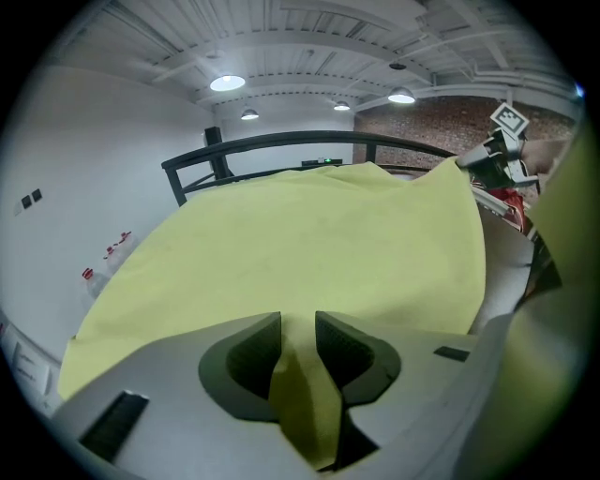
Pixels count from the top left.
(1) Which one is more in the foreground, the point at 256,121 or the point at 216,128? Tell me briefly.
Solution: That would be the point at 216,128.
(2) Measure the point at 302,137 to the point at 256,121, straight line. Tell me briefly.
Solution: 521 cm
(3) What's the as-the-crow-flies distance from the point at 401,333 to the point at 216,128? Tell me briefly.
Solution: Around 217 cm.
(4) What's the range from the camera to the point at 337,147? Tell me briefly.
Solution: Around 527 cm.
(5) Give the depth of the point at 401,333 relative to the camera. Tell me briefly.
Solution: 7 cm from the camera.
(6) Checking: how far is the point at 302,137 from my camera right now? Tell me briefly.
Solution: Roughly 75 cm.
